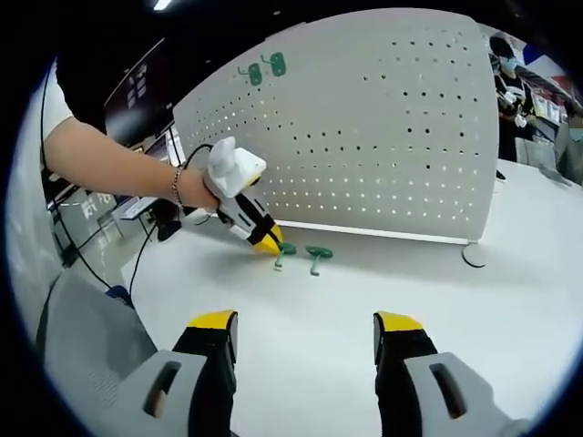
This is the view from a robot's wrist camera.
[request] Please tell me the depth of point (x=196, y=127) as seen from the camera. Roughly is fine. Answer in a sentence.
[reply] The camera sees point (x=196, y=127) at a depth of 40 cm.
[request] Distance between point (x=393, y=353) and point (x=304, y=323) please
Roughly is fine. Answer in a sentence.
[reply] The real-world distance between point (x=393, y=353) and point (x=304, y=323) is approximately 16 cm.
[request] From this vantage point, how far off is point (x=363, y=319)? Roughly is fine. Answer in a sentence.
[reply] From the lens, point (x=363, y=319) is about 20 cm away.
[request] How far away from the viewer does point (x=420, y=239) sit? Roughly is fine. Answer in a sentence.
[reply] Measured from the camera, point (x=420, y=239) is 28 cm away.
